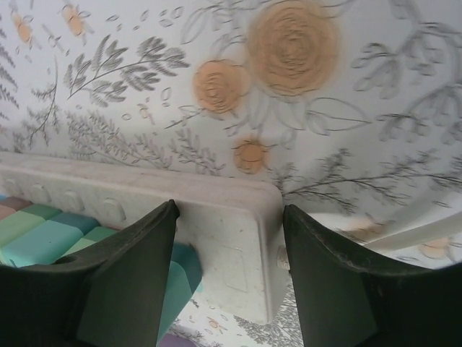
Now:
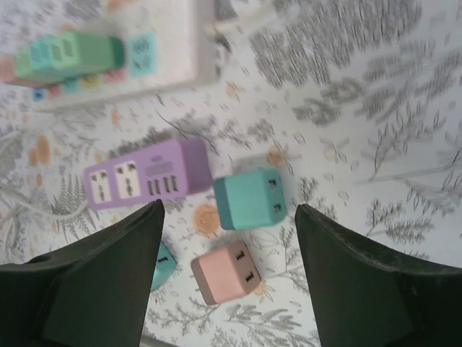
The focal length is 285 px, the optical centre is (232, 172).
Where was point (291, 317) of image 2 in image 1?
out of view
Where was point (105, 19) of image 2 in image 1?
hidden
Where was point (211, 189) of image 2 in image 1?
out of view
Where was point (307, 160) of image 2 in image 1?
out of view
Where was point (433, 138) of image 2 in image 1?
out of view
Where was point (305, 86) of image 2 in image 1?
out of view
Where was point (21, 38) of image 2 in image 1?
out of view
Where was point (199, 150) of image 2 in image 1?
out of view
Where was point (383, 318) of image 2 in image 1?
on the gripper
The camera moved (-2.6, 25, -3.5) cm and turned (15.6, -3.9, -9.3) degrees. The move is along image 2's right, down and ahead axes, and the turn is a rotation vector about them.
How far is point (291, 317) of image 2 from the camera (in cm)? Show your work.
Same point in image 1: out of view, so can't triangulate
Estimated depth: about 22.0 cm
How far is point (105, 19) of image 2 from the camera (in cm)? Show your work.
Same point in image 1: hidden, so can't triangulate
Estimated depth: about 26.8 cm
